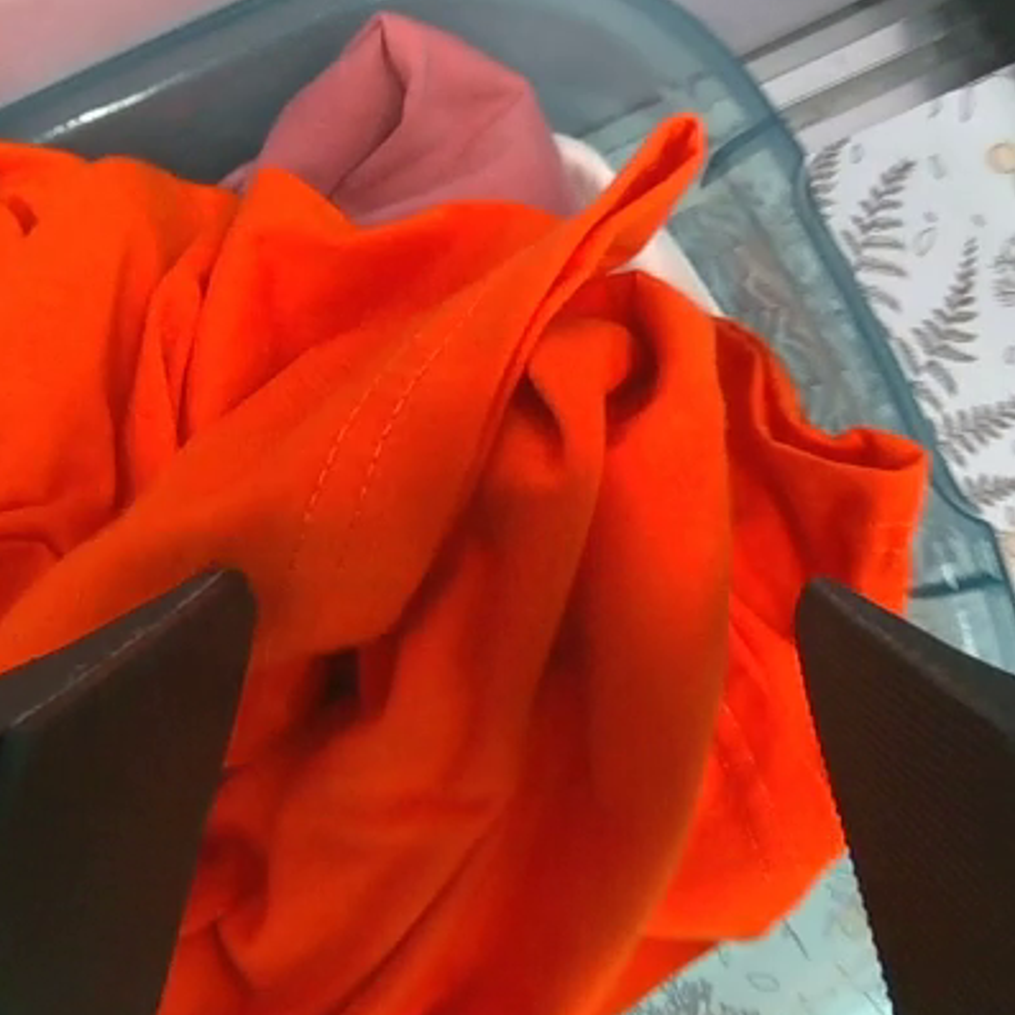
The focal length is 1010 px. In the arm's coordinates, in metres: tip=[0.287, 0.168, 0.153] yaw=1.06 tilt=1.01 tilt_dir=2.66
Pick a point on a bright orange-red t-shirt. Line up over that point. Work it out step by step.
Bright orange-red t-shirt: pixel (443, 548)
Where the gripper would land: (515, 600)
Gap right in the image ~ -0.011 m
Gap up in the image ~ 0.008 m
Image right, in the arm's axes = (cos(yaw), sin(yaw)) = (cos(1.06), sin(1.06)) = (0.489, 0.872)
Image up, in the arm's axes = (-sin(yaw), cos(yaw)) = (-0.872, 0.489)
Move = gap right * image right + gap up * image up = -0.011 * (0.489, 0.872) + 0.008 * (-0.872, 0.489) = (-0.012, -0.006) m
New position = tip + move = (0.287, 0.168) + (-0.012, -0.006) = (0.275, 0.162) m
Length of the move = sqrt((-0.012)**2 + (-0.006)**2) = 0.013 m
Lined up already (within 0.02 m)? 0.013 < 0.02, so yes
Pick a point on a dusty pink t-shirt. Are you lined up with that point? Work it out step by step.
Dusty pink t-shirt: pixel (418, 113)
Where the gripper would land: (515, 600)
Gap right in the image ~ -0.026 m
Gap up in the image ~ 0.105 m
Image right, in the arm's axes = (cos(yaw), sin(yaw)) = (cos(1.06), sin(1.06)) = (0.489, 0.872)
Image up, in the arm's axes = (-sin(yaw), cos(yaw)) = (-0.872, 0.489)
Move = gap right * image right + gap up * image up = -0.026 * (0.489, 0.872) + 0.105 * (-0.872, 0.489) = (-0.104, 0.029) m
New position = tip + move = (0.287, 0.168) + (-0.104, 0.029) = (0.183, 0.197) m
Length of the move = sqrt((-0.104)**2 + 0.029**2) = 0.108 m
Lined up (within 0.02 m)? 0.108 >= 0.02, so no
